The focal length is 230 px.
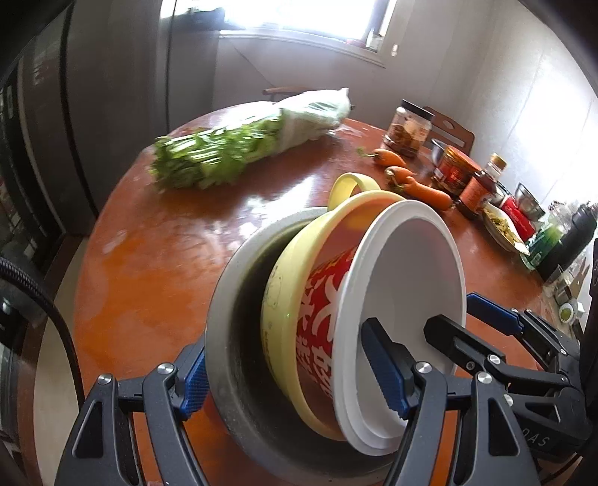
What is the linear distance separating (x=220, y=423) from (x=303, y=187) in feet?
0.89

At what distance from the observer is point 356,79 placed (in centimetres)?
96.4

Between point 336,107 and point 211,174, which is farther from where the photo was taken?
point 336,107

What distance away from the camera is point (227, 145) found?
0.21 metres

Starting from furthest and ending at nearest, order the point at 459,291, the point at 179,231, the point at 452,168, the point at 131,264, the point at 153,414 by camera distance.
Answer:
the point at 452,168
the point at 179,231
the point at 131,264
the point at 459,291
the point at 153,414

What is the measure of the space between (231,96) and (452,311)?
1.39 meters

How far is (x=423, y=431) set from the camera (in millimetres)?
45

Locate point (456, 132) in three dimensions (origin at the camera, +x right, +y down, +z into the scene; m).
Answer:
(0.951, -0.769, 0.954)

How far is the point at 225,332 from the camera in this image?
8.6 cm

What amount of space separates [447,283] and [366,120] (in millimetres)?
1408

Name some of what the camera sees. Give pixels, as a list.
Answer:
- yellow handled bowl [284, 296]
- grey bowl [231, 336]

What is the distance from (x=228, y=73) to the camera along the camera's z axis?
2.929 feet

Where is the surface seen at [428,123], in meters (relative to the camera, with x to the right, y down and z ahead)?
(0.326, -0.343, 0.423)

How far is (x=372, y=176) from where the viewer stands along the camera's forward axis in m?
0.36

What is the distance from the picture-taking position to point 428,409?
0.05 meters

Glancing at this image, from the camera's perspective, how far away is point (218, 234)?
8.21 inches

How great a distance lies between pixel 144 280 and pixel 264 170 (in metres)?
0.21
